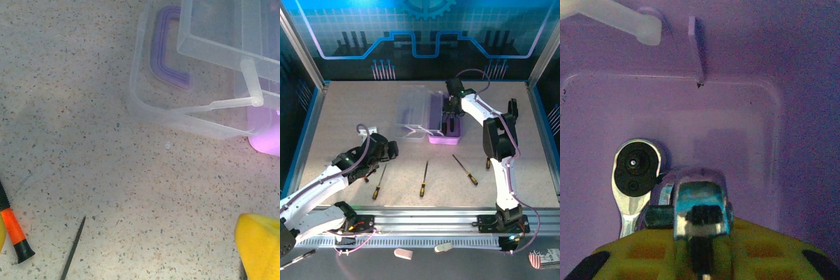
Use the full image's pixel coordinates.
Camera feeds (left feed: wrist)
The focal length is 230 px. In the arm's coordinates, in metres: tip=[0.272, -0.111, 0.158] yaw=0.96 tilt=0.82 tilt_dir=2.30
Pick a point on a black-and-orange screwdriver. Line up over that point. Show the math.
Black-and-orange screwdriver: pixel (0, 197)
Where the gripper would land: (84, 220)
Offset right in the image ~ -0.079 m
Offset up in the image ~ 0.019 m
Image right, in the arm's axes = (cos(yaw), sin(yaw)) = (cos(0.96), sin(0.96)) = (0.574, 0.819)
Image up, in the arm's axes = (-sin(yaw), cos(yaw)) = (-0.819, 0.574)
Move = offset right * image right + offset up * image up = -0.079 * (0.574, 0.819) + 0.019 * (-0.819, 0.574) = (-0.061, -0.054) m
Goal = tip + move = (0.272, -0.111) + (-0.061, -0.054) = (0.211, -0.165) m
Length of the move = sqrt((-0.061)**2 + (-0.054)**2) = 0.081 m
Lined up before the move (within 0.02 m)? 0.081 >= 0.02, so no
